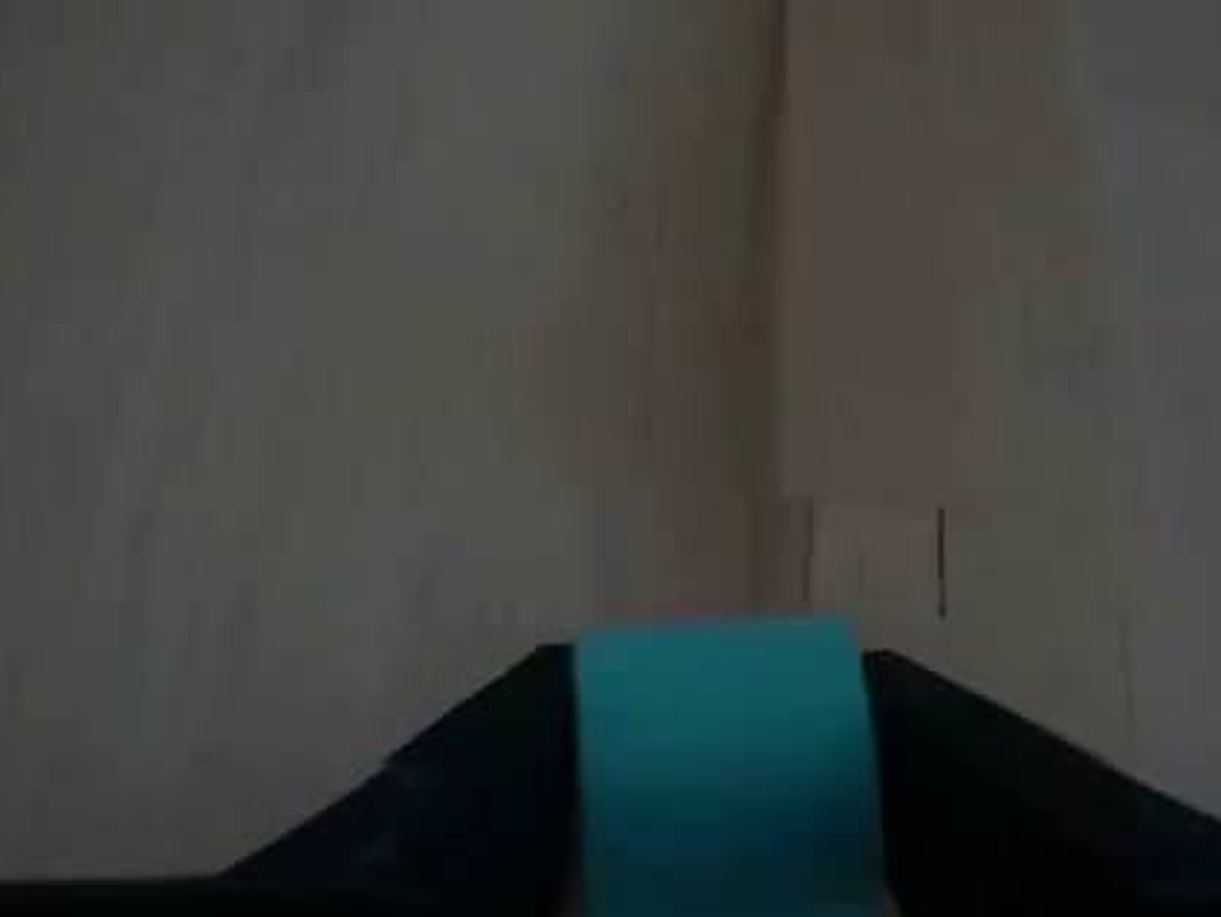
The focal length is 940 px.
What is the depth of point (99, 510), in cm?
11.6
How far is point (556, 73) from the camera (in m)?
0.136
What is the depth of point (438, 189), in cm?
13.0
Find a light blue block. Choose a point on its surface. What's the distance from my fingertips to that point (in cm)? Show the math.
Where the fingertips would meet: at (730, 689), depth: about 10.9 cm
Light blue block: at (733, 851), depth: about 8.8 cm
Forward = object depth - fingertip depth = 8.8 - 10.9 = -2.1 cm
Right of the fingertips: about -0.2 cm
Down from the fingertips: about 1.2 cm
Total distance = sqrt(forward^2 + right^2 + down^2) = sqrt((-2.1)^2 + (-0.2)^2 + 1.2^2) = 2.4 cm
